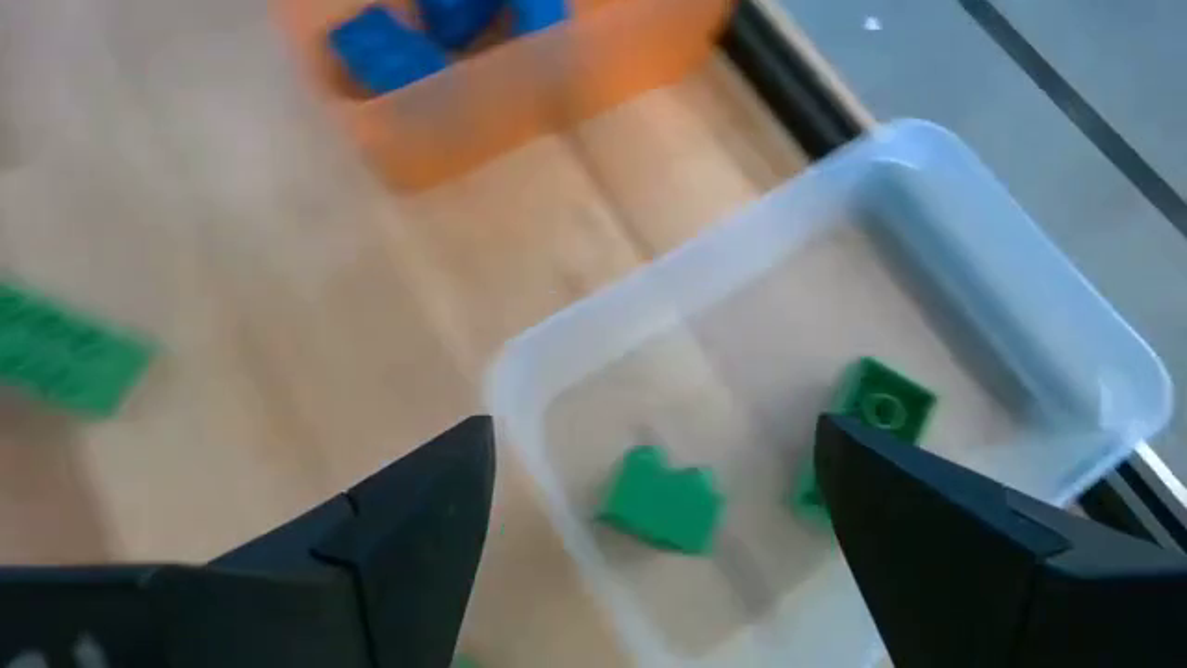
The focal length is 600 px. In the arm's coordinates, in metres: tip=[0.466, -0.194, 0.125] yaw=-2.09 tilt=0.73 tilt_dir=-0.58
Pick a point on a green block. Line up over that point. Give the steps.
Green block: pixel (664, 501)
Where the gripper would land: (629, 482)
Gap right in the image ~ 0.010 m
Gap up in the image ~ -0.005 m
Image right, in the arm's axes = (cos(yaw), sin(yaw)) = (cos(-2.09), sin(-2.09)) = (-0.496, -0.868)
Image up, in the arm's axes = (-sin(yaw), cos(yaw)) = (0.868, -0.496)
Move = gap right * image right + gap up * image up = 0.010 * (-0.496, -0.868) + (-0.005) * (0.868, -0.496) = (-0.009, -0.006) m
New position = tip + move = (0.466, -0.194) + (-0.009, -0.006) = (0.457, -0.200) m
Length of the move = sqrt((-0.009)**2 + (-0.006)**2) = 0.011 m
Lined up to begin with (within 0.02 m)? 0.011 < 0.02, so yes
